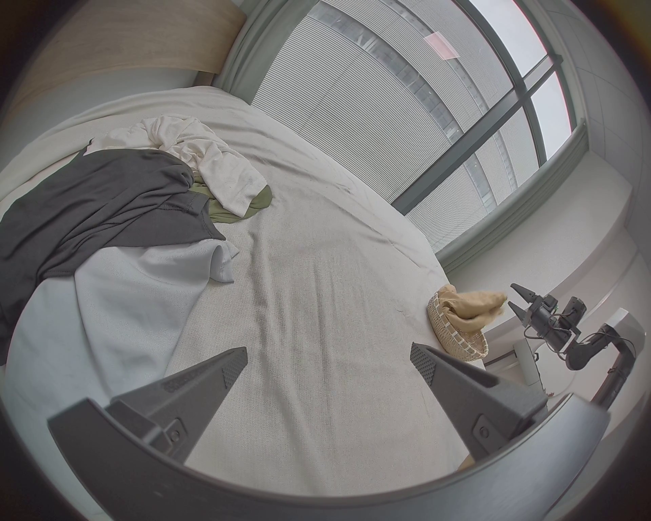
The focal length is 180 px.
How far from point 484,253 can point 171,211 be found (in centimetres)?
223.5

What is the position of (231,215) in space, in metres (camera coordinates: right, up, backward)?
(-0.154, 0.074, -0.264)

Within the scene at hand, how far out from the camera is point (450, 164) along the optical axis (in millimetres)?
1028

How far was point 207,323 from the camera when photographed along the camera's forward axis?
0.533 ft

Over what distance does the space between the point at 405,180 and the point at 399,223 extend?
20.87 inches

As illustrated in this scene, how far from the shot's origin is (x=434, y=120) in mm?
912

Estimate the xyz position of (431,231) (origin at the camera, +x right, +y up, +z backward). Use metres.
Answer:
(1.004, 0.275, -1.483)

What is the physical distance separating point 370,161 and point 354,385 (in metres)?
1.327

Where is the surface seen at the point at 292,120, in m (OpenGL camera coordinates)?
(-0.209, 0.891, -0.924)

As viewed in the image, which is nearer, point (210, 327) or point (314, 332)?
point (210, 327)

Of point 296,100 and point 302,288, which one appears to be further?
point 296,100

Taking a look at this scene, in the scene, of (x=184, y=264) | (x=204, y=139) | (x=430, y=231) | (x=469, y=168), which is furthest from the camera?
(x=430, y=231)

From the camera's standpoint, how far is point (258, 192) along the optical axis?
1.013ft

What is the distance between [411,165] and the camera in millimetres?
1173

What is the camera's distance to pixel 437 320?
0.464 meters

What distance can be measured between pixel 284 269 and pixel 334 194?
39.0 centimetres

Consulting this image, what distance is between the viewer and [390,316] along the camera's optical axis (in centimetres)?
37.7

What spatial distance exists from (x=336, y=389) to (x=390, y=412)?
12.0 centimetres

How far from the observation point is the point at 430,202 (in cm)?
128.1

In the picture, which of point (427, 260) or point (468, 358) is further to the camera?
point (427, 260)

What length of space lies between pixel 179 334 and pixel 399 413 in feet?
1.141

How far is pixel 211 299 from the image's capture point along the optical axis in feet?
0.591

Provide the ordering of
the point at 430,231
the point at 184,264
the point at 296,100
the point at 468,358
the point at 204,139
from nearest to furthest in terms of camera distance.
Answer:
the point at 184,264 → the point at 204,139 → the point at 468,358 → the point at 296,100 → the point at 430,231
